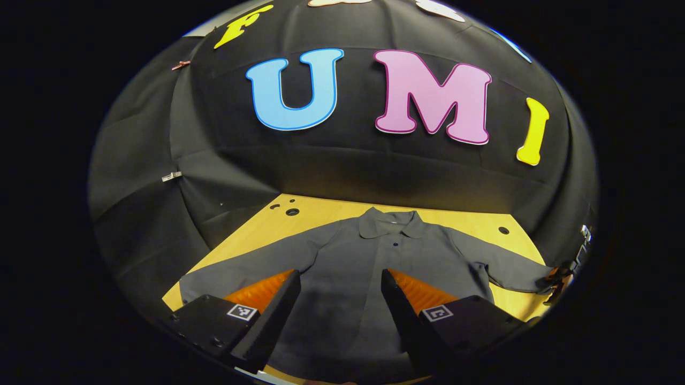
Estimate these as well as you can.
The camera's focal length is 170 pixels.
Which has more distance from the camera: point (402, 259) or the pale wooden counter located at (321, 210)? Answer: The pale wooden counter located at (321, 210)
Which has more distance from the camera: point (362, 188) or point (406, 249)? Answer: Point (362, 188)
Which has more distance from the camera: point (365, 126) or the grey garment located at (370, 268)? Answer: Point (365, 126)
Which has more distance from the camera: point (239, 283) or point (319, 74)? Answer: Point (319, 74)
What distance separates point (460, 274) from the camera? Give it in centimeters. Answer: Around 30.1 centimetres
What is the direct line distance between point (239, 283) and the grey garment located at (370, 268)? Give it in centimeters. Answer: Around 32.5 centimetres
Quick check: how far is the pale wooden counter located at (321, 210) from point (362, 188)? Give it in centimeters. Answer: Around 17.7 centimetres
